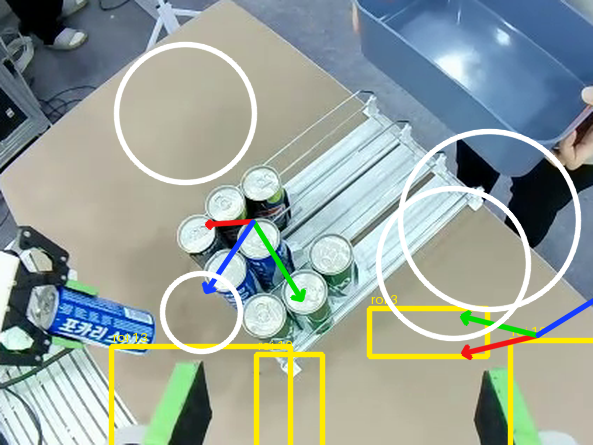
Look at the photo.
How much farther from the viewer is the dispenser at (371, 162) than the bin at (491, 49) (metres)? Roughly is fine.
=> 0.19
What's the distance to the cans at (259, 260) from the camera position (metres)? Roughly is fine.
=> 0.59
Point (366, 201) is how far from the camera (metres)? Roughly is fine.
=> 0.75
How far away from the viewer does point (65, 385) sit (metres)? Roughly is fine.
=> 0.84
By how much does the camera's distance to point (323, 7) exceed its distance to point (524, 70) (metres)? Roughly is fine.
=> 1.51
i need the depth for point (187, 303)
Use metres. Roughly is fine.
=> 0.73
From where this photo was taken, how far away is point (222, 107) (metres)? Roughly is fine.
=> 0.86
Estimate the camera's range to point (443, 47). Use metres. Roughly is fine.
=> 0.59
